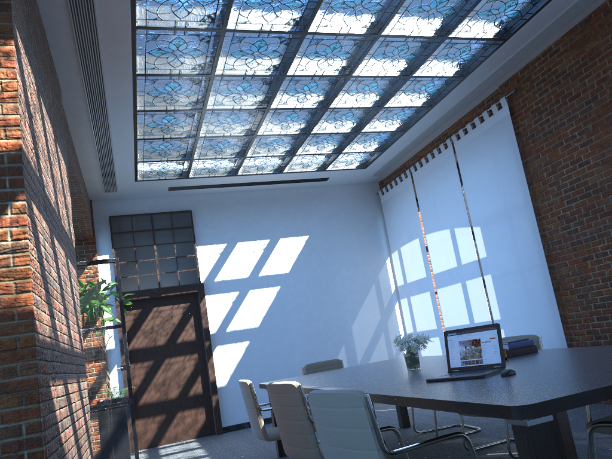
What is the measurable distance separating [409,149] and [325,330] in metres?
3.42

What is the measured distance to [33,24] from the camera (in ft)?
12.0

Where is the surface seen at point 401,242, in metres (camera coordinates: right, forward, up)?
(1.72, 9.53, 0.14)

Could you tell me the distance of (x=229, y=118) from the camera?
6.52 meters

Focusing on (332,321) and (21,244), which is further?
(332,321)

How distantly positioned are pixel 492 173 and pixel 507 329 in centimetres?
208

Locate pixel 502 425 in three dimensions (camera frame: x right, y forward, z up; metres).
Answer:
(2.06, 5.57, -1.84)

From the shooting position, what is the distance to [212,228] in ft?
30.0

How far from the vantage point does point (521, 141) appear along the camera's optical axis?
259 inches

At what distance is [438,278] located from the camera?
848 cm

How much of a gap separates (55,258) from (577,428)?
4.67m

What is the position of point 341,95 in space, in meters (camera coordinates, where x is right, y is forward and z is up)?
(0.43, 6.42, 1.87)

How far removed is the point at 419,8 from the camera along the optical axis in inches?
194

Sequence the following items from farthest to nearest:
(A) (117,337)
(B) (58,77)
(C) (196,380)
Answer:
(C) (196,380)
(A) (117,337)
(B) (58,77)

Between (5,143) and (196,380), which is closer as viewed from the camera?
(5,143)

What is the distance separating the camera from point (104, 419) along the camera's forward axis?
18.5 ft

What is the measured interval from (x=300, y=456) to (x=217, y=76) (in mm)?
3809

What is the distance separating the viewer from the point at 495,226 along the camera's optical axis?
23.2ft

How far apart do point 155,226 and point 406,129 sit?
4.33 meters

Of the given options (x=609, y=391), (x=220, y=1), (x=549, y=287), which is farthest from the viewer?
(x=549, y=287)

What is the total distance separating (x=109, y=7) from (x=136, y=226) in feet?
16.2

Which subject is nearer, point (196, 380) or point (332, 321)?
point (196, 380)

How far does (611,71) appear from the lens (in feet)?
17.4
